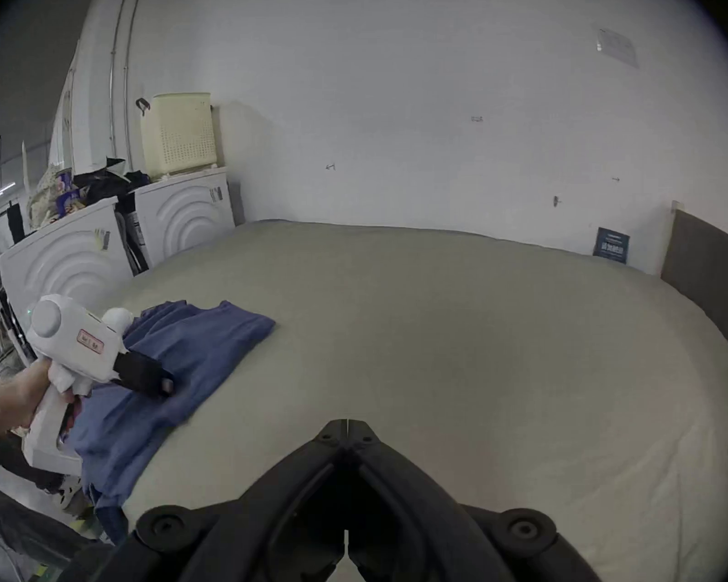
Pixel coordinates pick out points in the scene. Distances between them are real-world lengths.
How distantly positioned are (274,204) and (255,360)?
1.171 m

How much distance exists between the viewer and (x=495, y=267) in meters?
0.645

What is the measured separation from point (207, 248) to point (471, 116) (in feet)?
3.784

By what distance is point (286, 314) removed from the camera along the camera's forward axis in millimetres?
467

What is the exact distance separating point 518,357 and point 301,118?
1277 millimetres

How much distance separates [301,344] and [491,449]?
11.75 inches

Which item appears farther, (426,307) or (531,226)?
(531,226)

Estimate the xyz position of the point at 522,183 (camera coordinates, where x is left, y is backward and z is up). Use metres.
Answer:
(-0.612, -0.834, 0.422)

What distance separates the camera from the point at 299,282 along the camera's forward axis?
1.930 ft

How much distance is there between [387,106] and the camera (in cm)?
89.7

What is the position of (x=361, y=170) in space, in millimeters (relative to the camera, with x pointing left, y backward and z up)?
(8, -1067, 531)

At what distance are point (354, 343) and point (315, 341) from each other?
6.3 cm

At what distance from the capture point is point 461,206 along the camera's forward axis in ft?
3.188

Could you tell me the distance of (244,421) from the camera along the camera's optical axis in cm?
25.6

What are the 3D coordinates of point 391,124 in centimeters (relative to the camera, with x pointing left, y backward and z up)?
(-12.0, -92.9, 68.4)

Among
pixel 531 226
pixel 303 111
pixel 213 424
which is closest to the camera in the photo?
pixel 213 424

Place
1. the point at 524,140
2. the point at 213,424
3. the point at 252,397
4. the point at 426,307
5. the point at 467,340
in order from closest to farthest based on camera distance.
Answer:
the point at 213,424
the point at 252,397
the point at 467,340
the point at 426,307
the point at 524,140

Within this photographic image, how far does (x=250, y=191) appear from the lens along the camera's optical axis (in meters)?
1.342

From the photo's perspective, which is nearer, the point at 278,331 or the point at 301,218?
the point at 278,331

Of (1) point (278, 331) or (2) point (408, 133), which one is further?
(2) point (408, 133)

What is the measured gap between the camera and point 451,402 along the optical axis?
0.279m

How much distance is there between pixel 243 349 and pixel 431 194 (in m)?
0.923

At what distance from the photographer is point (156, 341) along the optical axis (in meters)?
0.356
